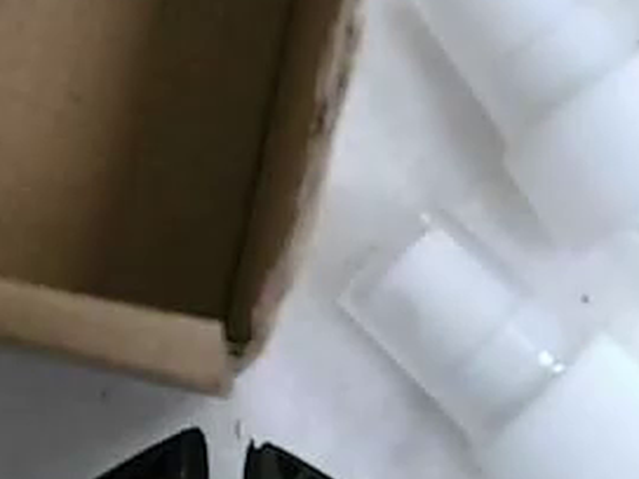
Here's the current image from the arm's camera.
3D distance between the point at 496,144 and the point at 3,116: 75 mm
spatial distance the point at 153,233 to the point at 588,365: 66 mm
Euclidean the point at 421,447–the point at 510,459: 17 mm
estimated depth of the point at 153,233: 160 mm
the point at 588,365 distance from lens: 149 mm
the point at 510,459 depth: 148 mm
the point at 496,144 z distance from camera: 167 mm
